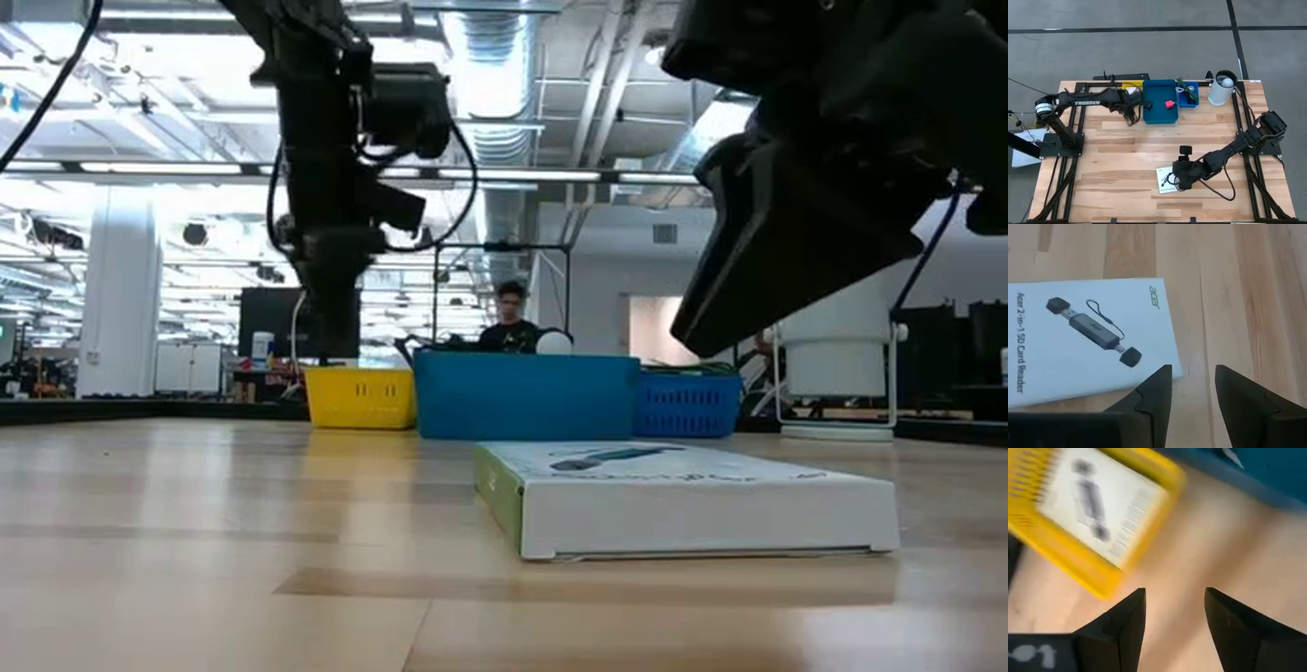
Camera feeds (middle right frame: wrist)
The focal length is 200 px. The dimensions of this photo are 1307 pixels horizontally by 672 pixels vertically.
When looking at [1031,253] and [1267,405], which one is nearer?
[1267,405]

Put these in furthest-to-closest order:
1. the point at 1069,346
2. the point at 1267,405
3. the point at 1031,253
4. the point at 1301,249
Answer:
1. the point at 1301,249
2. the point at 1031,253
3. the point at 1069,346
4. the point at 1267,405

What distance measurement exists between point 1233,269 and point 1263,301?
4.6 cm

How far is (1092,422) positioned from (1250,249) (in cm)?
23.9

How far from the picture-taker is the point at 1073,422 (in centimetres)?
3.7

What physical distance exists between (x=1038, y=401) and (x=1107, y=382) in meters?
0.04

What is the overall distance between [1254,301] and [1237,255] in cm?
5.4

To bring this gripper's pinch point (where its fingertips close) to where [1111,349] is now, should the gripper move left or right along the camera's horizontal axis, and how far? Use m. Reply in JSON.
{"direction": "left", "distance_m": 0.052}

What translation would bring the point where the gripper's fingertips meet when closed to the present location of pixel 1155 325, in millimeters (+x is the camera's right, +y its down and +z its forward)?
(-21, -27, 50)

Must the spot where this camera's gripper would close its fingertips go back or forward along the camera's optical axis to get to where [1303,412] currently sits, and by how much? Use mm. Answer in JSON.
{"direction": "back", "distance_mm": 52}

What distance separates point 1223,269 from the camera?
201 millimetres

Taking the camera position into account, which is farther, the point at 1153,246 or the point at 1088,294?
the point at 1153,246

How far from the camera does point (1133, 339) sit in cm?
15.2

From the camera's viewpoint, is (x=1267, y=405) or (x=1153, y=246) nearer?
(x=1267, y=405)

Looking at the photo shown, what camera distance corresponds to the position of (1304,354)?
0.618 feet

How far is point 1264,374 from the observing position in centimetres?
17.5

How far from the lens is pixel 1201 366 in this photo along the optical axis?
0.17m

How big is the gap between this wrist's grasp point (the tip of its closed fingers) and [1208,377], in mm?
65

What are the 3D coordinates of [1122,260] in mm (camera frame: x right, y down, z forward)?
(-30, -67, 184)

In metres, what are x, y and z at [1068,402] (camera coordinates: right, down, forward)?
(-0.061, 0.046, 0.145)

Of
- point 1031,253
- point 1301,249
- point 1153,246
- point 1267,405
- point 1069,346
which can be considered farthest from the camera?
point 1301,249

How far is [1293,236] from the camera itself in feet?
0.77

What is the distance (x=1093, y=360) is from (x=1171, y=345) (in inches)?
2.25

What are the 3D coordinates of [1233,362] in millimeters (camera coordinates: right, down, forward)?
(68, 23, 174)

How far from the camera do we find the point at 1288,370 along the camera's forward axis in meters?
0.18

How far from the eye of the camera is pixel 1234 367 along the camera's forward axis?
17.3 centimetres

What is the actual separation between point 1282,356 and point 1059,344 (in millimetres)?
191
